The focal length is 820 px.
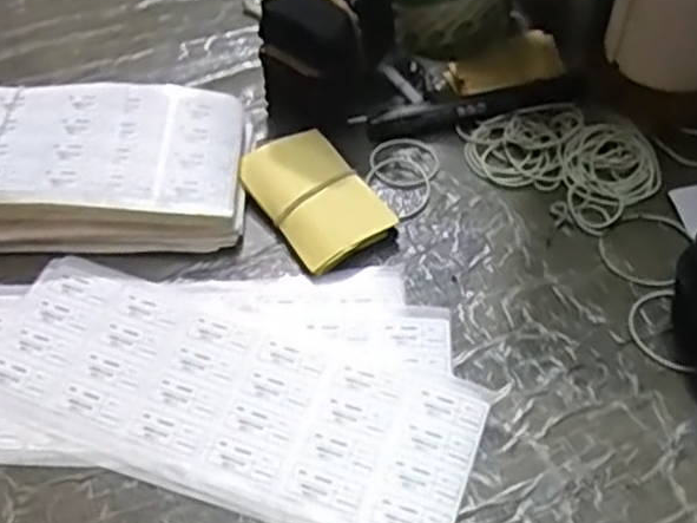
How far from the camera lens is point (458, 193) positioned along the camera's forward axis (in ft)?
1.651

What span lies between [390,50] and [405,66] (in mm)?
16

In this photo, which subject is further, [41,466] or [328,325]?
[328,325]

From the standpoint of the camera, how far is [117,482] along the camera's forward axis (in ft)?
1.317

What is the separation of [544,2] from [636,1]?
5.77 inches

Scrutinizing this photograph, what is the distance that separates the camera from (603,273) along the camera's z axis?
1.538 ft

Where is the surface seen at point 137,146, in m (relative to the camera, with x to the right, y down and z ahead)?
(-0.124, -0.067, 0.484)

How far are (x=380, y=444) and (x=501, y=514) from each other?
0.218 ft

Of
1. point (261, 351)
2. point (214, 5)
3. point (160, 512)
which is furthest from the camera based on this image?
point (214, 5)

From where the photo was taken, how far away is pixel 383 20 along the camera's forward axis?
0.528 meters

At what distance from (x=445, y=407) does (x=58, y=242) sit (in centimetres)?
24.1

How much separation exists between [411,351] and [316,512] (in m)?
0.098

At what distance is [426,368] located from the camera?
43.3 centimetres

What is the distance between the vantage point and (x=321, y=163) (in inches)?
19.56

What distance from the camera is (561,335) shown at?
444mm

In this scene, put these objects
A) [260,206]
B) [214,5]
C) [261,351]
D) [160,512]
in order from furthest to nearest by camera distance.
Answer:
[214,5], [260,206], [261,351], [160,512]

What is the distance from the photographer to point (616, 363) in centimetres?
43.5

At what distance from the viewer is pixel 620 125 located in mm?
516

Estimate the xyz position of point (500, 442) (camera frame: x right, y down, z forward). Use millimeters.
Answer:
(76, 90, 411)

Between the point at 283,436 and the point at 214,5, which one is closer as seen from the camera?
the point at 283,436

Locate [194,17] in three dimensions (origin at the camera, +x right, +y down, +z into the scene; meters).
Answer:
(-0.114, -0.181, 0.608)

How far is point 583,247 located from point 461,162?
95 mm
